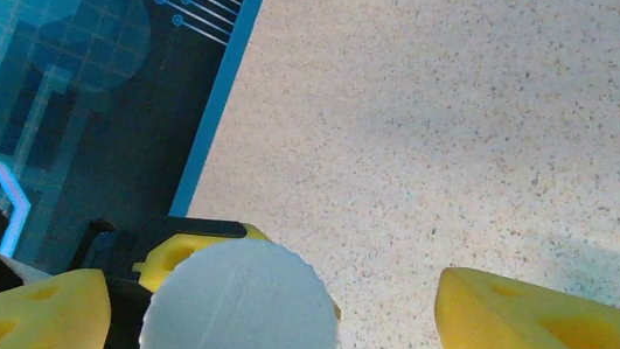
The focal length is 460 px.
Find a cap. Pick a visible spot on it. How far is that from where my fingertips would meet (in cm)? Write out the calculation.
Where the fingertips would meet: at (271, 292), depth ≈ 9.3 cm
Cap: at (239, 322), depth ≈ 9.2 cm
Ahead = object depth − fingertip depth = 9.2 − 9.3 = -0.1 cm
Right of the fingertips ≈ -0.6 cm
Down from the fingertips ≈ 0.6 cm
Distance = √(ahead² + right² + down²) = √((-0.1)² + (-0.6)² + 0.6²) = 0.9 cm
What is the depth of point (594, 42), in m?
0.319
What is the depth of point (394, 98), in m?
0.445
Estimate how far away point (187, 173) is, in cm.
73.4
